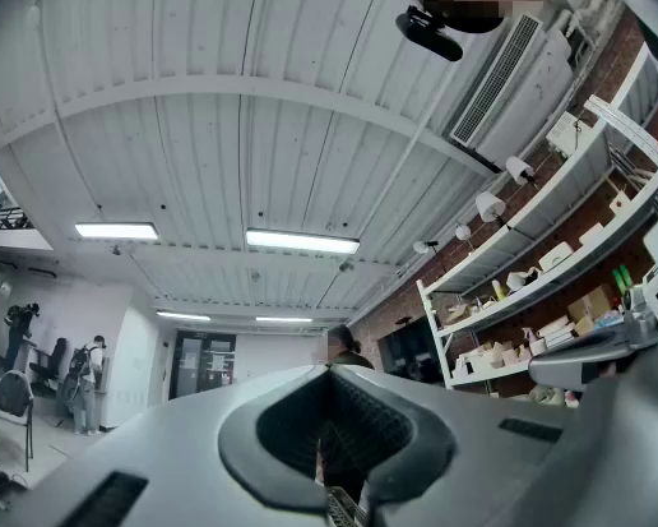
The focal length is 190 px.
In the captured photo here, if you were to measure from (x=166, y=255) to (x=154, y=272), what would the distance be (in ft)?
3.406

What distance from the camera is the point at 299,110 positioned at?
1.304m

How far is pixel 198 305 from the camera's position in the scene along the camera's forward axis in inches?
150.27

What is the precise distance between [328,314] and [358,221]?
293.7 cm

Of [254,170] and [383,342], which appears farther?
[383,342]

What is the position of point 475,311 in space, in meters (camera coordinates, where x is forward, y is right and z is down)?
(1.282, 1.159, 0.374)

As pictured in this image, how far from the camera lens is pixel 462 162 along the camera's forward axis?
1497mm

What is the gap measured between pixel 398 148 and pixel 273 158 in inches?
46.21

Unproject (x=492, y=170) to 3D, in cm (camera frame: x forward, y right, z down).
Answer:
(156.2, 171.8, -100.0)

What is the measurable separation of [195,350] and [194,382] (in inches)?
36.35

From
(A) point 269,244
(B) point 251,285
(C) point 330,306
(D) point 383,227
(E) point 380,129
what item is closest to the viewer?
(E) point 380,129

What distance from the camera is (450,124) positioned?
4.677 feet

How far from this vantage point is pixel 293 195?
197.9cm

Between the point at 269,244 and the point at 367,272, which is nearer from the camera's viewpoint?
the point at 269,244

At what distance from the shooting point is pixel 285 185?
186.5 centimetres

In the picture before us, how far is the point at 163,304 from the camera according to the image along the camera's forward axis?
356.8 centimetres

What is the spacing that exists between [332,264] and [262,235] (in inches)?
51.66

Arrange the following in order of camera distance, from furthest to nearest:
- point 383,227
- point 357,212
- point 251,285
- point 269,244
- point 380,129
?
point 251,285, point 383,227, point 357,212, point 269,244, point 380,129

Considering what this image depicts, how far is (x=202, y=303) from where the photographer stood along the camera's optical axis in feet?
12.669

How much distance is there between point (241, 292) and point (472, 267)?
3.771m

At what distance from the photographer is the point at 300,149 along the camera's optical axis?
158.4 centimetres

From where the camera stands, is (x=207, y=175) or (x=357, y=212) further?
(x=357, y=212)

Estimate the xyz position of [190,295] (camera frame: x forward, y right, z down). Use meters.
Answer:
(3.560, -2.973, 0.662)
